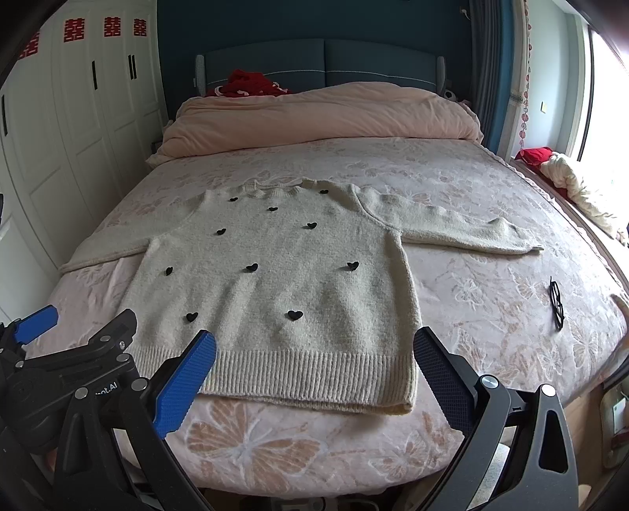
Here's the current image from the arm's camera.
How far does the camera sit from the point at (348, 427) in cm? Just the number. 22
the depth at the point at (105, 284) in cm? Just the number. 37
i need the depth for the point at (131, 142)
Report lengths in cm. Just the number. 124
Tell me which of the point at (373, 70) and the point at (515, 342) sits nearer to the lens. point at (515, 342)
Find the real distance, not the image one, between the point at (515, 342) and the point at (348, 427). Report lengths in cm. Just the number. 28
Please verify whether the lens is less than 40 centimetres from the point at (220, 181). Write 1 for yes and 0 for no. 0
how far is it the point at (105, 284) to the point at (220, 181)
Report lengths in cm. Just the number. 46
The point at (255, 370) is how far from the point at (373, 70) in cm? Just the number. 201
